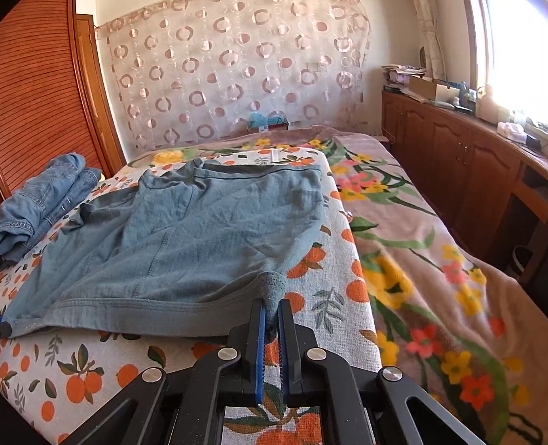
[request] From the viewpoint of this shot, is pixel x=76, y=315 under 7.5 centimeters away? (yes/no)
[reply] No.
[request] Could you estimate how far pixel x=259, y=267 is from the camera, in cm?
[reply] 19.6 centimeters.
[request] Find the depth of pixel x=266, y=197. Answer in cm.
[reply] 28.8 centimeters.
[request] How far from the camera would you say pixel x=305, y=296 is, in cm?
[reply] 17.9 centimeters.
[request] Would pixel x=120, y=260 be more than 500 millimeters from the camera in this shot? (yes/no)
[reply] No.
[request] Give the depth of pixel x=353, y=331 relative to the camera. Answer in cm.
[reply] 14.8 centimeters.
